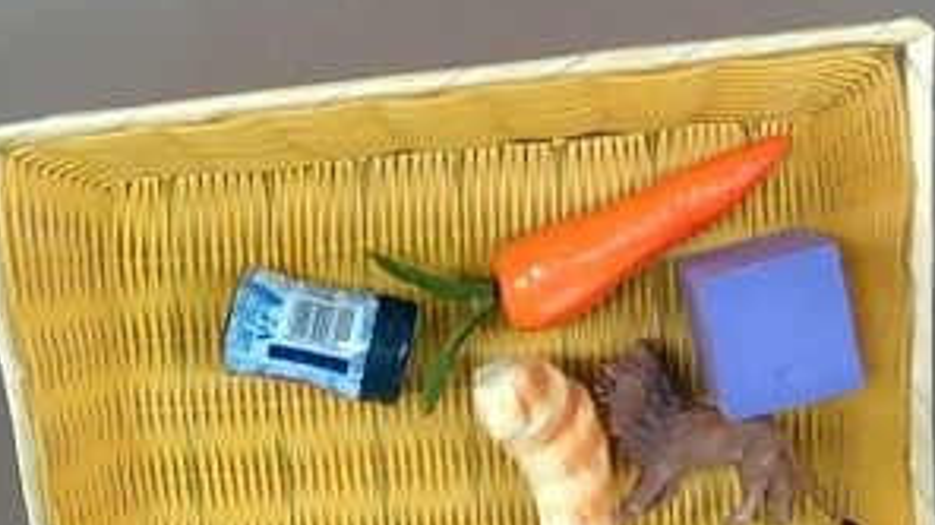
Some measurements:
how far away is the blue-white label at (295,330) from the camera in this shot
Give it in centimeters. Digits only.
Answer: 51.6
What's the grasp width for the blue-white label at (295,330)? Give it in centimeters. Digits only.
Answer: 4.0
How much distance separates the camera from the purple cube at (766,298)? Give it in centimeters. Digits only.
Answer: 49.3
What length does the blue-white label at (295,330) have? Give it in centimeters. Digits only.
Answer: 5.8
